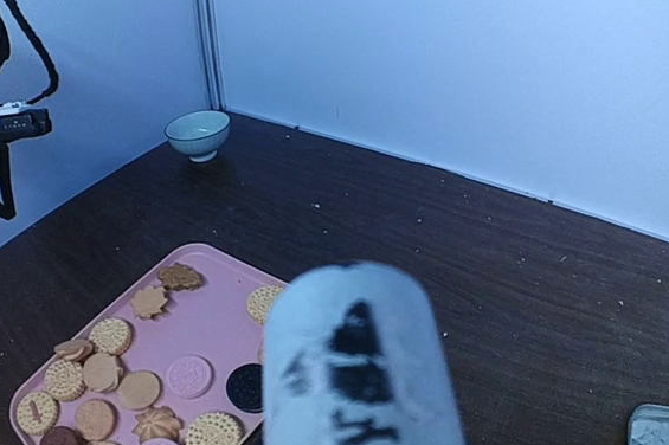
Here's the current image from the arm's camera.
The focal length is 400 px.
Measured at the fingertips, my distance to the pink tray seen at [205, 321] is 33.1 centimetres.
